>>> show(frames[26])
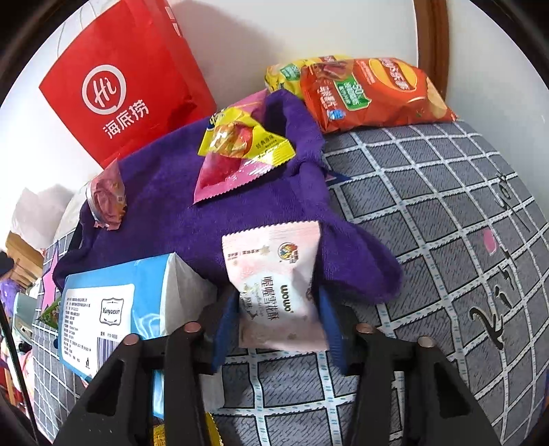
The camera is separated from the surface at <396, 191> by 15.0 centimeters.
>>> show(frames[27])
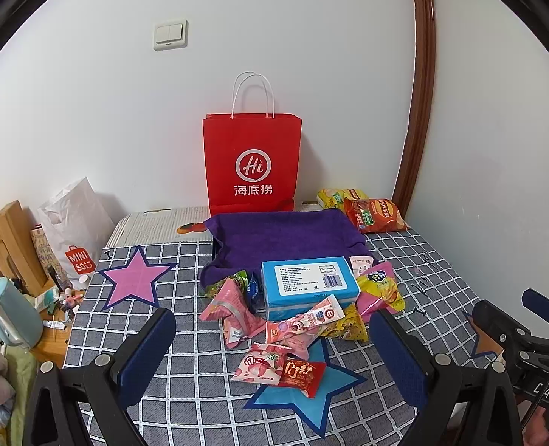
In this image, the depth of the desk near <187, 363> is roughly 27.8 centimeters.
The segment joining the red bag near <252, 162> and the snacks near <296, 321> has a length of 37.0 centimeters.
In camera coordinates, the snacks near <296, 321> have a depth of 31.7 centimeters.
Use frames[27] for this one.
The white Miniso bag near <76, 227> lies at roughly 44.9 centimeters from the camera.
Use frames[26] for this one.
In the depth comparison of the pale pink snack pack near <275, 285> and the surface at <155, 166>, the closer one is the pale pink snack pack near <275, 285>.
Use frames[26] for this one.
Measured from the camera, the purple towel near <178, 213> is 19.4 centimeters away.
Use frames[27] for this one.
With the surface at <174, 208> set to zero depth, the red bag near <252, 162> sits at -13.1 centimeters.
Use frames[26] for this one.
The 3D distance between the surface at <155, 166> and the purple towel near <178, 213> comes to 12.2 centimeters.
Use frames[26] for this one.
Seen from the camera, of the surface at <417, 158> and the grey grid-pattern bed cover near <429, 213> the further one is the surface at <417, 158>.
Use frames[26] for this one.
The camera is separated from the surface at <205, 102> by 27.7 centimeters.
